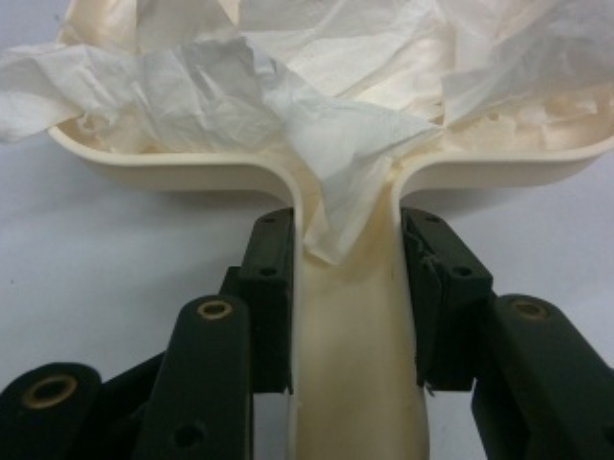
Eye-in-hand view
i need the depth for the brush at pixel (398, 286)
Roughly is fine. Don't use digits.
can't see any brush

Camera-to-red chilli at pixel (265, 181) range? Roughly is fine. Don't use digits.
no red chilli in view

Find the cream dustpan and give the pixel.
(361, 317)

